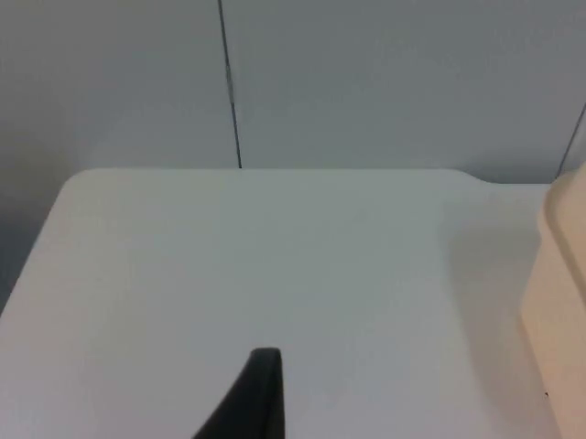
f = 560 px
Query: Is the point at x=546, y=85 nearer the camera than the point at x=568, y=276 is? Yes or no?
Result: no
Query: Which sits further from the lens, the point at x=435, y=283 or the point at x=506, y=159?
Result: Ranking the point at x=506, y=159 and the point at x=435, y=283 by depth, the farther comes out as the point at x=506, y=159.
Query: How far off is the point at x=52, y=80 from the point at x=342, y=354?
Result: The point at x=52, y=80 lies at a distance from the point at x=342, y=354 of about 0.433 m.
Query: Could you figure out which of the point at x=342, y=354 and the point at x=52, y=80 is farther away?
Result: Of the point at x=342, y=354 and the point at x=52, y=80, the one sitting further away is the point at x=52, y=80.
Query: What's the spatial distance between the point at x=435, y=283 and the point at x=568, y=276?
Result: The estimated distance from the point at x=568, y=276 to the point at x=435, y=283 is 0.174 m.
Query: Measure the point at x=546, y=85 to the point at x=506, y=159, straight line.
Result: The 3D distance between the point at x=546, y=85 and the point at x=506, y=159 comes to 0.107 m.
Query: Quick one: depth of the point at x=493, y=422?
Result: The camera sees the point at x=493, y=422 at a depth of 0.472 m.
